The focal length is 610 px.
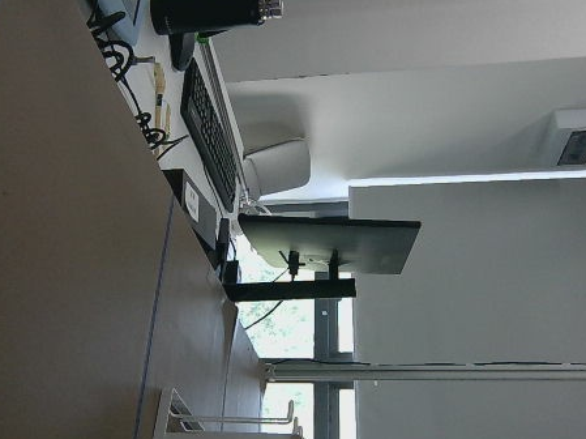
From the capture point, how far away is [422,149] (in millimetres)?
2777

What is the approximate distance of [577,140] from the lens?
2580 millimetres

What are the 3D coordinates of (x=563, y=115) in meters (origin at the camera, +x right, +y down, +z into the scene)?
(1.088, -0.417, 2.532)

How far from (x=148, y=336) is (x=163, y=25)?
60.5cm

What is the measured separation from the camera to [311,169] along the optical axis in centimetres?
293.1

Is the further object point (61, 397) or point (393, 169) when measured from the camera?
point (393, 169)

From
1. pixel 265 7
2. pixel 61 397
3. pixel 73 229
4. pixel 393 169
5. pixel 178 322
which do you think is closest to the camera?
pixel 61 397

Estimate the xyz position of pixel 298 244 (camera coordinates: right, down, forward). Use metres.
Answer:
(0.010, 0.050, 1.191)

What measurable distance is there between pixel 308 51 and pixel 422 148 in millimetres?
704

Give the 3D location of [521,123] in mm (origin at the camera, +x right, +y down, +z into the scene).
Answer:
(953, -400, 2616)

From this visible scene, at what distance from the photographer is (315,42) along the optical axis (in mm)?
2447

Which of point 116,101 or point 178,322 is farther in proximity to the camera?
point 178,322

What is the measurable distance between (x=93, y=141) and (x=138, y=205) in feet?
0.411

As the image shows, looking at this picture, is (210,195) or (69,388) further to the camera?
(210,195)

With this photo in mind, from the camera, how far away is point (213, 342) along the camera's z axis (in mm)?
991

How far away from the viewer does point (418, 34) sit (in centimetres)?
240.5

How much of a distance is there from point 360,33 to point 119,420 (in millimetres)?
2110

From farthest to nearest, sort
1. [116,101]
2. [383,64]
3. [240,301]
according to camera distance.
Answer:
[383,64], [240,301], [116,101]

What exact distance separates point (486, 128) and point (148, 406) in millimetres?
2275

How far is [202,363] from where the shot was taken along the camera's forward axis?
92.3 centimetres

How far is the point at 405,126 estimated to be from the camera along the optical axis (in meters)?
2.640

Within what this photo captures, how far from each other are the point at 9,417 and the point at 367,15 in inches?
91.42

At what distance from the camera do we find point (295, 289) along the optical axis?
128.7 cm
